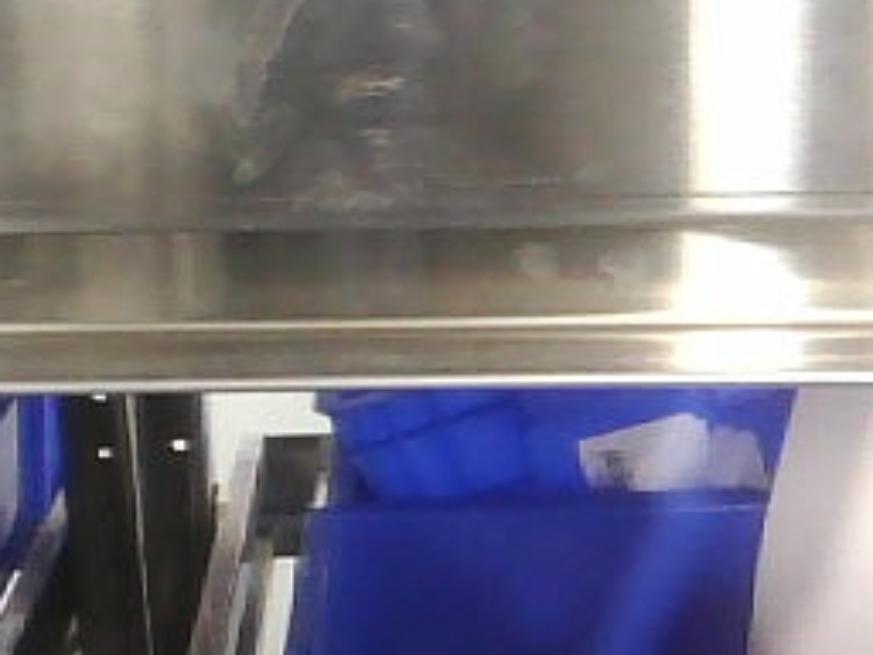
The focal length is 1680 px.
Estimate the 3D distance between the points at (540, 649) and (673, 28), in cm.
68.2
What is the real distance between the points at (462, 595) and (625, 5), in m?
0.669
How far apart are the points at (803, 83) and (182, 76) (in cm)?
10.6
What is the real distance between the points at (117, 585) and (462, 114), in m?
1.059
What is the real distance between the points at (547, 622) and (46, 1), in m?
0.689
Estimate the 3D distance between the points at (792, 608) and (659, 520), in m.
0.083
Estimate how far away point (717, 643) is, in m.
0.915
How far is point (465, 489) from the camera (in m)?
0.950
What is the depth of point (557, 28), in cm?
28.5
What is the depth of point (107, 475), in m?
1.261
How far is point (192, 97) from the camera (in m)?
0.289
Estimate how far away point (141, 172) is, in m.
0.292
